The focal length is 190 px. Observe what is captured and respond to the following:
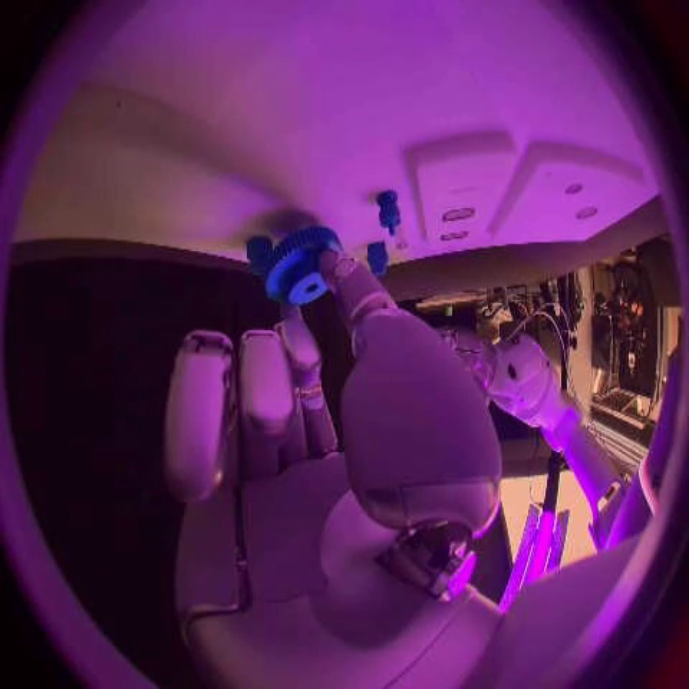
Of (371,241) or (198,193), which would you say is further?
(371,241)

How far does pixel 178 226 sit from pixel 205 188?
0.135 feet

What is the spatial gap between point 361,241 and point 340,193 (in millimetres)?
72

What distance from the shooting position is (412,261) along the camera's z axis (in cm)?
23.9

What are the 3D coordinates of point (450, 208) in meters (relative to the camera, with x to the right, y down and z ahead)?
(0.074, -0.072, 0.103)

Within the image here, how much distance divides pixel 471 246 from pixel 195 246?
10.43 inches

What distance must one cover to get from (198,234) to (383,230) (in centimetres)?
14.5

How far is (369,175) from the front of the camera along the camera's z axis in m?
0.087

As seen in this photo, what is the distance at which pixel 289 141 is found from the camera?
0.061 metres

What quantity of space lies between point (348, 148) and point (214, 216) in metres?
0.086

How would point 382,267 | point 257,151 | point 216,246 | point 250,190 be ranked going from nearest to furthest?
point 257,151, point 250,190, point 216,246, point 382,267

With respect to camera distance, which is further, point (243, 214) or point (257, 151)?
point (243, 214)

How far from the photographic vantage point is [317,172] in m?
0.082

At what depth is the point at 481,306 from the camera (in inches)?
51.66

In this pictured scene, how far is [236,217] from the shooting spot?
103mm

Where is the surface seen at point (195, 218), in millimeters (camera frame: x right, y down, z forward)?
(-89, -63, 91)

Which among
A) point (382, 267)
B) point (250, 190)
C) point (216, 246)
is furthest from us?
point (382, 267)

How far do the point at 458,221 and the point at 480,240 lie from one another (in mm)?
67

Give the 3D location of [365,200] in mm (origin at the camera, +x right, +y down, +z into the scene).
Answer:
(17, -73, 109)

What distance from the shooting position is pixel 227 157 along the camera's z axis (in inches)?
2.34

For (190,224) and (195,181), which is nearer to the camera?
(195,181)

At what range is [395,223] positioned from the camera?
0.108 m

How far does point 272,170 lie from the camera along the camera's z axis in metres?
0.074
